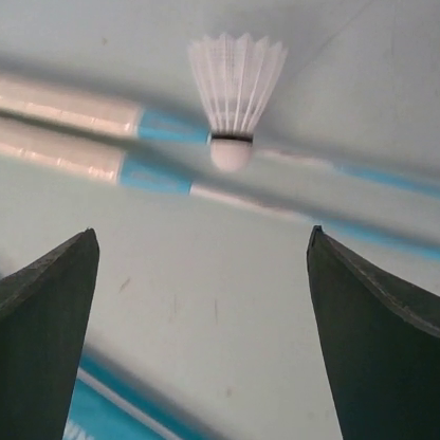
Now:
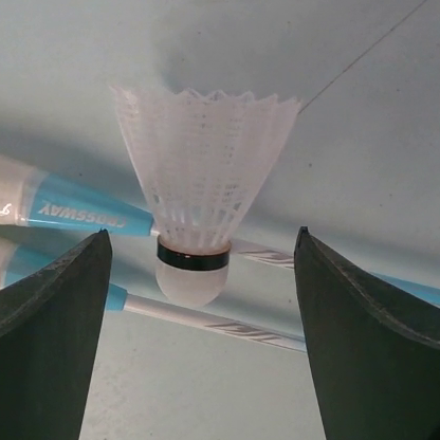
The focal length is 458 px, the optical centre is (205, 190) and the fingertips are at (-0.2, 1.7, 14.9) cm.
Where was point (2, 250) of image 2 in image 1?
[120, 154]
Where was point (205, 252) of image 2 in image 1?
[237, 133]
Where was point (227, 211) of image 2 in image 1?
[250, 103]
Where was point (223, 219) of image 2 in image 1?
[247, 107]
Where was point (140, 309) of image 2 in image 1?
[200, 190]
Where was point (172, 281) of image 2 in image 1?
[219, 146]
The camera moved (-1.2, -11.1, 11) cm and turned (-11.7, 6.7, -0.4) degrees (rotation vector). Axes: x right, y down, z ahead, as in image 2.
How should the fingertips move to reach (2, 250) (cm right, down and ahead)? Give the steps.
In image 1: (120, 154)
Lens distortion: small
Without the rotation = (120, 154) rotated by (11.7, -6.7, 0.4) degrees = (59, 53)
Disparity in y = 53 - 250 = -197 px
Pixels from centre = 53 - 190 = -137 px
Depth = (focal length · move down - pixels from centre · move ahead) / disparity = (458 · (-11.1) - (-137) · 11) / (-197) = (-5083.8 - (-1507)) / (-197) = -3576.8 / (-197) = 18.2 cm
Right of the camera = (x - centre x) · depth / focal length = (2 - 205) · 18.2 / 458 = -8.1 cm
Down from the camera = (y - centre y) · depth / focal length = (250 - 190) · 18.2 / 458 = 2.4 cm
Offset = (right, down, depth) - fingertips = (-8.1, 2.4, 18.2) - (-0.2, 1.7, 14.9) = (-7.9, 0.7, 3.3) cm
Between the fingers? no
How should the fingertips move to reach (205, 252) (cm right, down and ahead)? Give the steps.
In image 1: (237, 133)
Lens distortion: small
Without the rotation = (237, 133) rotated by (11.7, -6.7, 0.4) degrees = (184, 34)
Disparity in y = 34 - 252 = -218 px
Pixels from centre = 34 - 190 = -156 px
Depth = (focal length · move down - pixels from centre · move ahead) / disparity = (458 · (-11.1) - (-156) · 11) / (-218) = (-5083.8 - (-1716)) / (-218) = -3367.8 / (-218) = 15.4 cm
Right of the camera = (x - centre x) · depth / focal length = (205 - 205) · 15.4 / 458 = 0.0 cm
Down from the camera = (y - centre y) · depth / focal length = (252 - 190) · 15.4 / 458 = 2.1 cm
Offset = (right, down, depth) - fingertips = (0.0, 2.1, 15.4) - (-0.2, 1.7, 14.9) = (0.2, 0.4, 0.5) cm
Between the fingers? yes
